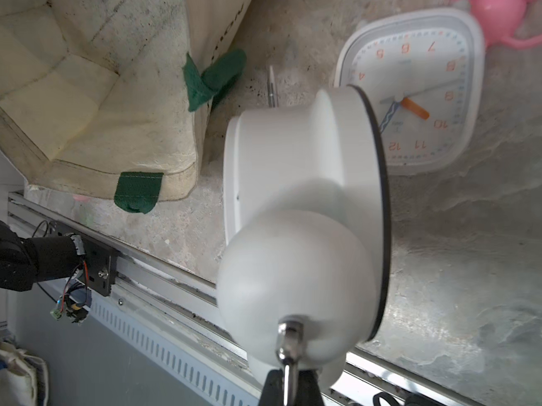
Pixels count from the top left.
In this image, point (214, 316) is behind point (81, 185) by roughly 4.5 cm.
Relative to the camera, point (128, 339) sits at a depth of 40.7 cm.
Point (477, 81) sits 17.1 cm from the camera.
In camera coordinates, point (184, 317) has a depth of 34.6 cm.
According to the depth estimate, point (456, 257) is 19.5 cm from the camera.
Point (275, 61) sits 28.3 cm from the camera.
